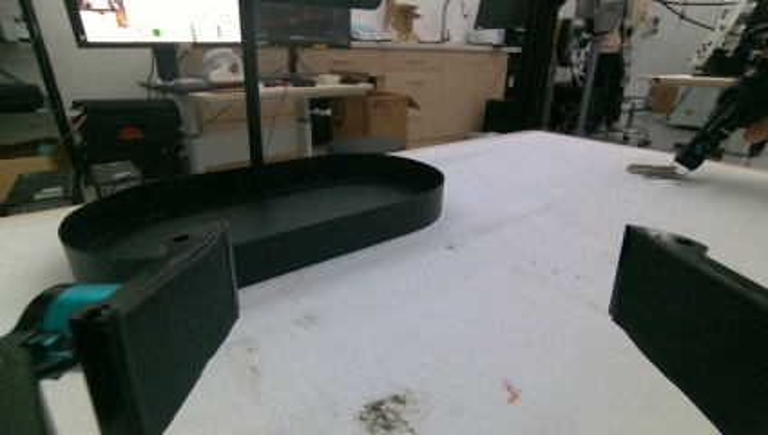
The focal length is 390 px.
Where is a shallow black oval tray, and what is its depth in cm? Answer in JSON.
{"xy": [308, 209], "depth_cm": 36.9}
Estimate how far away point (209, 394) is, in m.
0.167
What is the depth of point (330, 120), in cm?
263.6
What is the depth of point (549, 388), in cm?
17.5
